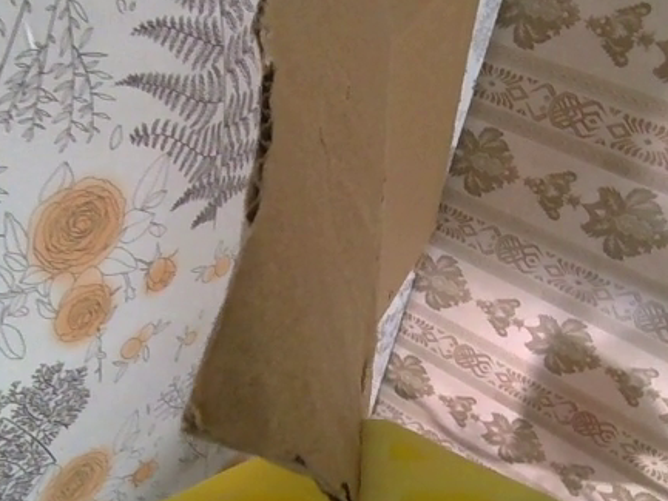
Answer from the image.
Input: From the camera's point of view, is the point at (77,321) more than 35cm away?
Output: No
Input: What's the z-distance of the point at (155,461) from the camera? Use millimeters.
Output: Roughly 352mm
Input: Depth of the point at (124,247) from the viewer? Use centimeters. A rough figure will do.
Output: Roughly 25cm
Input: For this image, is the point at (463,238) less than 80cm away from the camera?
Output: Yes
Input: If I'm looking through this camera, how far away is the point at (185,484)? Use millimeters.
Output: Roughly 400mm
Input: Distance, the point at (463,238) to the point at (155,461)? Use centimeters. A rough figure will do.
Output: Roughly 36cm
